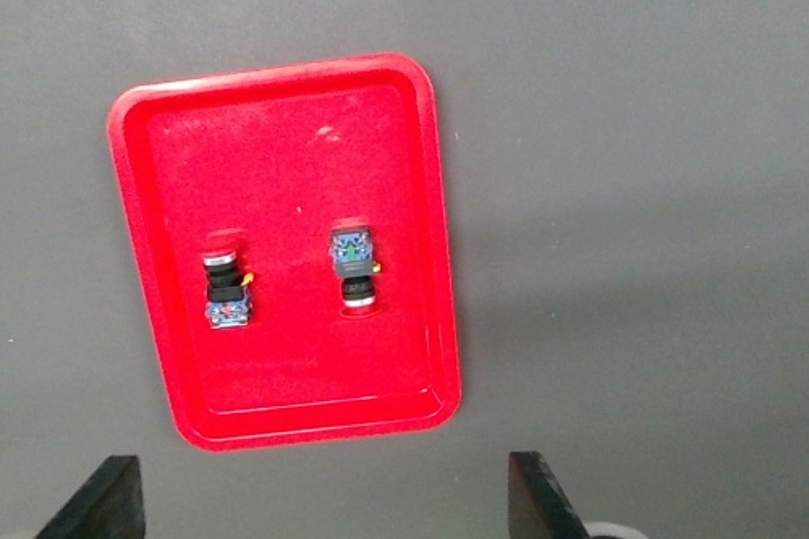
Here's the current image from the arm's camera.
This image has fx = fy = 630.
The red tray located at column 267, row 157 sits 407 millimeters from the gripper's fingertips.
